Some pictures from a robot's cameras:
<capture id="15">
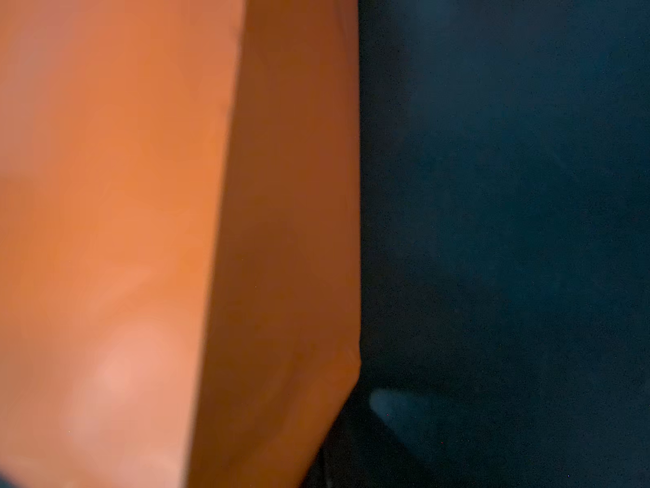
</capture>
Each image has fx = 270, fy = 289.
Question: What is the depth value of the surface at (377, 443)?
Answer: About 9.4 cm.

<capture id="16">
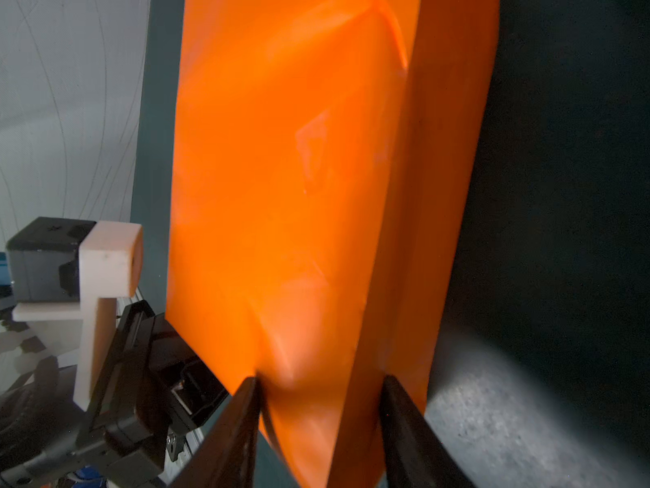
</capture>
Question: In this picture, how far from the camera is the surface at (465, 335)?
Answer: About 12.3 cm.

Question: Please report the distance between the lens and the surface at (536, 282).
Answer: About 10.6 cm.

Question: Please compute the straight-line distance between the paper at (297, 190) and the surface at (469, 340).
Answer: About 9.9 cm.

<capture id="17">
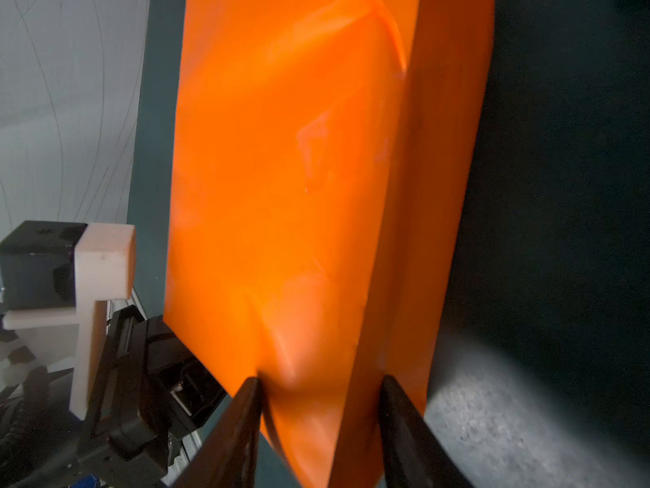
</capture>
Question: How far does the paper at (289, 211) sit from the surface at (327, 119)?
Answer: About 2.6 cm.

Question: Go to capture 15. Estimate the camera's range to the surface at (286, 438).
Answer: About 7.1 cm.

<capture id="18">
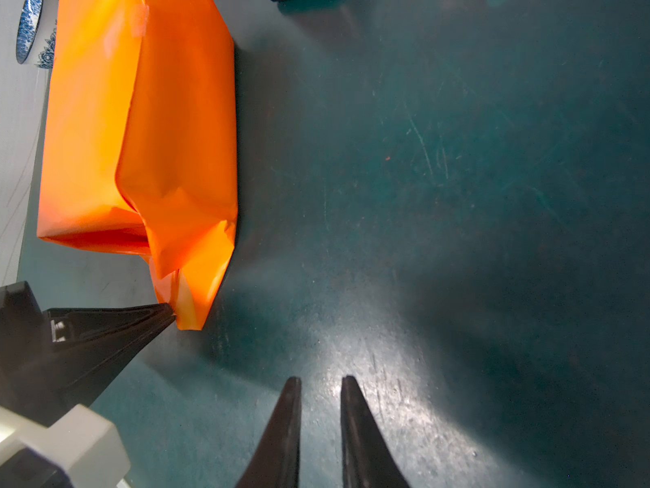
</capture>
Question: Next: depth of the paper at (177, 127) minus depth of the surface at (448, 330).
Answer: About 3.4 cm.

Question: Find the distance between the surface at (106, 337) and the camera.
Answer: About 17.7 cm.

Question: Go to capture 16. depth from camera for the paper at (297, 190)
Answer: About 7.7 cm.

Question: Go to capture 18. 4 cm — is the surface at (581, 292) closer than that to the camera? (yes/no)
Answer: No.

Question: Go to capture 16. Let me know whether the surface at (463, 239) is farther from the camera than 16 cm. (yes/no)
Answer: No.

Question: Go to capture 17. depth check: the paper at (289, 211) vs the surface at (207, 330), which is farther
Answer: The surface at (207, 330).

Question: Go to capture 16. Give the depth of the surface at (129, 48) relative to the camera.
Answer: About 46.3 cm.

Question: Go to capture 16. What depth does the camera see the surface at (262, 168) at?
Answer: About 8.6 cm.

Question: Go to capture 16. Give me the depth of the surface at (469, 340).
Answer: About 12.2 cm.

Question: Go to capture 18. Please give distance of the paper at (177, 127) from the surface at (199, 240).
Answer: About 6.9 cm.

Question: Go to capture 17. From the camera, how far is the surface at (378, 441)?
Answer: About 8.8 cm.

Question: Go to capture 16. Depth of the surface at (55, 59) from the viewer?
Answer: About 41.3 cm.

